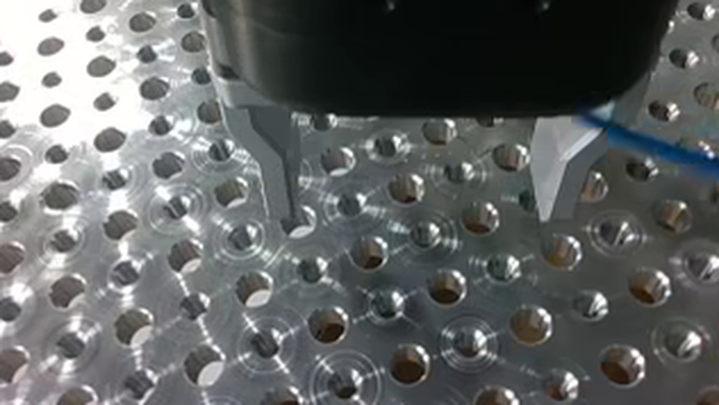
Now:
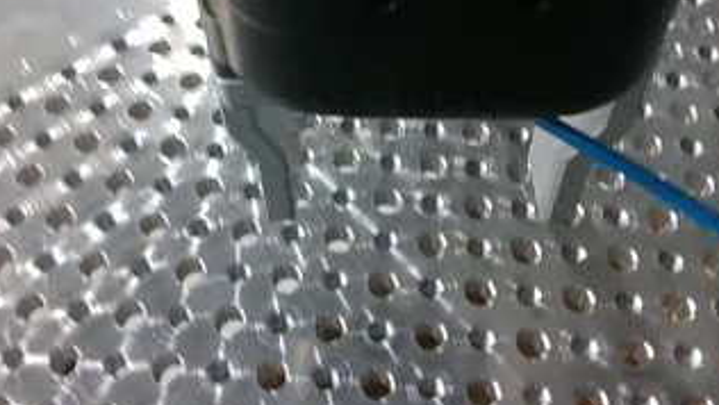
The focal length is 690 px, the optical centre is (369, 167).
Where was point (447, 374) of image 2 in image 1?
[484, 324]
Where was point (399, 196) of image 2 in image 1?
[349, 153]
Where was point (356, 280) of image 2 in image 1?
[338, 262]
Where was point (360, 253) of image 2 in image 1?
[331, 230]
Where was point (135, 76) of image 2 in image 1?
out of view
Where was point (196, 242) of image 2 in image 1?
[131, 292]
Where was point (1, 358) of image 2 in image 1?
out of view
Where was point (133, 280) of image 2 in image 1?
[68, 367]
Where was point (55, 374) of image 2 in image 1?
out of view
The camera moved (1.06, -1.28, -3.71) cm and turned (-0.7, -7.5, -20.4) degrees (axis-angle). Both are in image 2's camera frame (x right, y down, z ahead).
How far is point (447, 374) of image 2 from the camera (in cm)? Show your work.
Match in image 1: (484, 324)
Lens distortion: small
Without the rotation = (484, 324) rotated by (0.7, 7.5, 20.4) degrees = (514, 366)
Parallax in x = 514 - 447 = 67 px
Pixels from centre = 514 - 369 = 145 px
Depth = (focal length * move right - pixels from centre * move ahead) / parallax = (690 * 1.06 - 145 * (-3.71)) / 67 = (731.4 - (-537.95)) / 67 = 1269.35 / 67 = 18.9 cm
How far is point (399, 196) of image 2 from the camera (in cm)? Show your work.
Match in image 1: (349, 153)
Lens distortion: small
Without the rotation = (349, 153) rotated by (0.7, 7.5, 20.4) degrees = (445, 154)
Parallax in x = 445 - 399 = 46 px
Pixels from centre = 445 - 369 = 76 px
Depth = (focal length * move right - pixels from centre * move ahead) / parallax = (690 * 1.06 - 76 * (-3.71)) / 46 = (731.4 - (-281.96)) / 46 = 1013.36 / 46 = 22.0 cm
